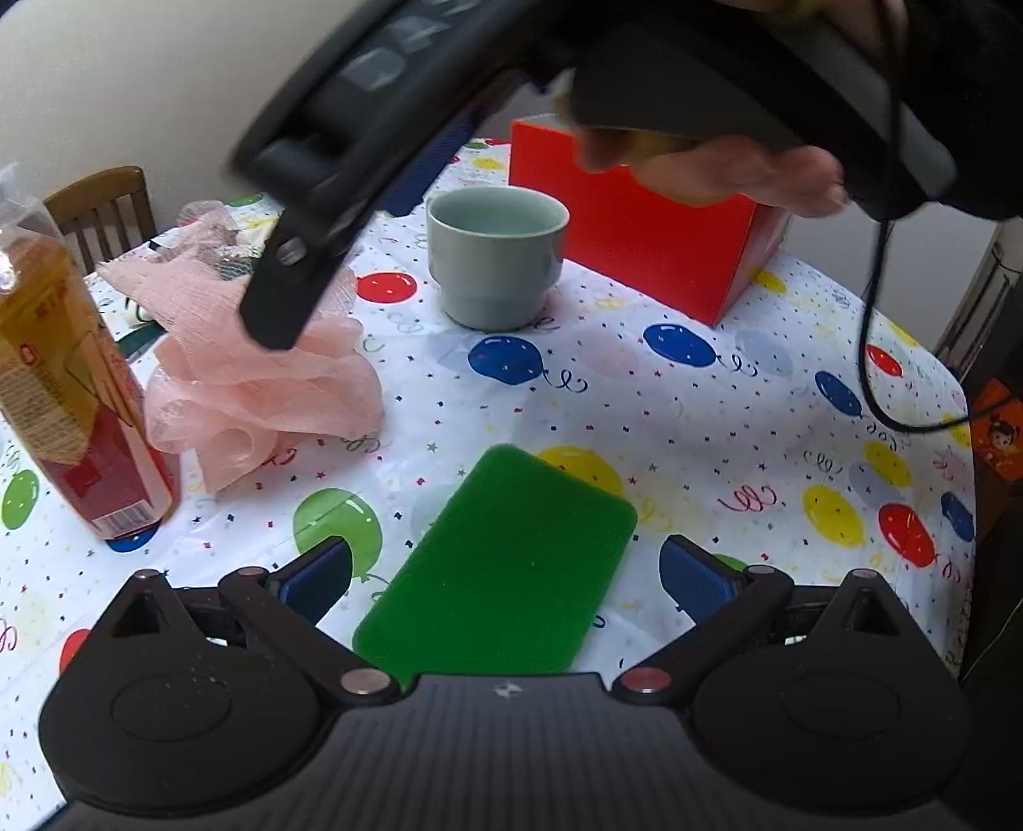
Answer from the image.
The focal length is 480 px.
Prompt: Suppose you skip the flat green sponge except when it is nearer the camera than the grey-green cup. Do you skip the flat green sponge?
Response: no

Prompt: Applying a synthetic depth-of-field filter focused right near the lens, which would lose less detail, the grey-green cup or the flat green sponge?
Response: the flat green sponge

